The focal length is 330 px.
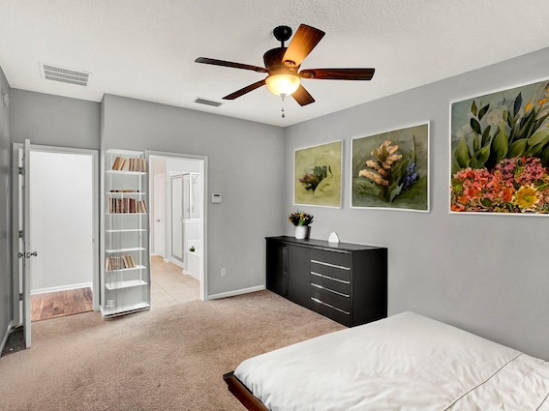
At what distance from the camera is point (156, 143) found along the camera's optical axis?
4279 mm

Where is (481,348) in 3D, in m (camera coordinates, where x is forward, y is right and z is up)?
(2.23, 1.39, -0.96)

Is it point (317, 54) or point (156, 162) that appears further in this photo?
point (156, 162)

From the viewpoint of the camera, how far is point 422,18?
7.57 ft

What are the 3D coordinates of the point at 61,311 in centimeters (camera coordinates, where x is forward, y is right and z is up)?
(415, -278, -139)

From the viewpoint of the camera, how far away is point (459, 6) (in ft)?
7.10

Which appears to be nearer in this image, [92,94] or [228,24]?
[228,24]

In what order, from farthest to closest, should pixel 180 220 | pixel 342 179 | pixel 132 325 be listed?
pixel 180 220
pixel 342 179
pixel 132 325

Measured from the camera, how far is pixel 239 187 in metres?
5.09

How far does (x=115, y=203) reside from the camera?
12.7ft

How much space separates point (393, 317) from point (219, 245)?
2766 mm

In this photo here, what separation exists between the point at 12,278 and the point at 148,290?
4.95 feet

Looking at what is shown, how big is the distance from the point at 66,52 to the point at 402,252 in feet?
12.9

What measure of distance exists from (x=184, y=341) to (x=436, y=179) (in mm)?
3134

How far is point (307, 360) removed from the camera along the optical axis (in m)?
2.02

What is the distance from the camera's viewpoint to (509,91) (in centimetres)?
294

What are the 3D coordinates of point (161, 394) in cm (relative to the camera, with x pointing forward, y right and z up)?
(243, -86, -143)

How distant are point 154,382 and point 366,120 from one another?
12.1ft

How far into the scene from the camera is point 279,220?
18.3 ft

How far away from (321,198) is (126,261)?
2815 mm

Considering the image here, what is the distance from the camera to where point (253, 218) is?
17.2ft

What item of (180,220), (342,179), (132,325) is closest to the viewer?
(132,325)

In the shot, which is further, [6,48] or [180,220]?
[180,220]
